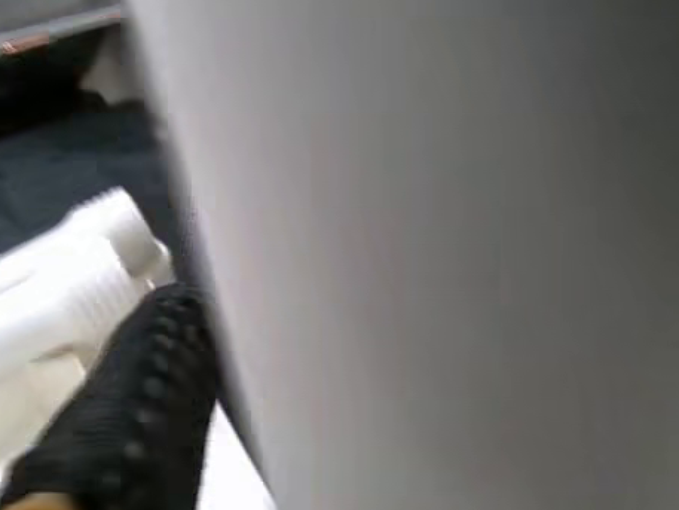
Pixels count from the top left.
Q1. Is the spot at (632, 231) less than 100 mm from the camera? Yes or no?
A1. Yes

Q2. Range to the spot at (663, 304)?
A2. Close to 52 mm.

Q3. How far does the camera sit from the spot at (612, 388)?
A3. About 56 mm.

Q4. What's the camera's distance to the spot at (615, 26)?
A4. Looks like 42 mm.

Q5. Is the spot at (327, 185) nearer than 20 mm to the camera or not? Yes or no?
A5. No

